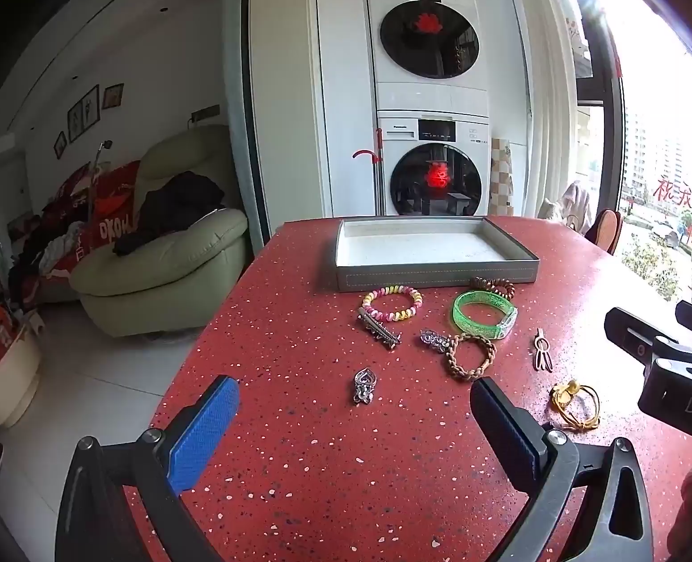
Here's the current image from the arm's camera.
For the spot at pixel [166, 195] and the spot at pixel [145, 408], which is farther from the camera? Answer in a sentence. The spot at pixel [166, 195] lies farther out.
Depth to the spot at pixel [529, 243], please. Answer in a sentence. It's about 47.2 cm away.
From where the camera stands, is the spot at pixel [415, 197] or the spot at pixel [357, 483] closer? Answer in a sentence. That would be the spot at pixel [357, 483].
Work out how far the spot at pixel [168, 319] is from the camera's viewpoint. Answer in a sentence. I'd estimate 101.1 cm.
